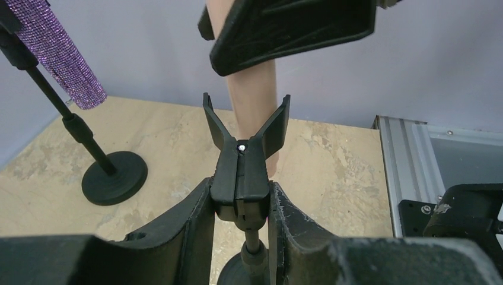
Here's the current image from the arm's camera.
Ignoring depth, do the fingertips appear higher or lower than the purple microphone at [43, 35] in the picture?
Lower

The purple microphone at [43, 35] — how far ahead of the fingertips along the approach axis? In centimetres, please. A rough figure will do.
16 cm

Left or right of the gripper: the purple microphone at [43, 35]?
Left

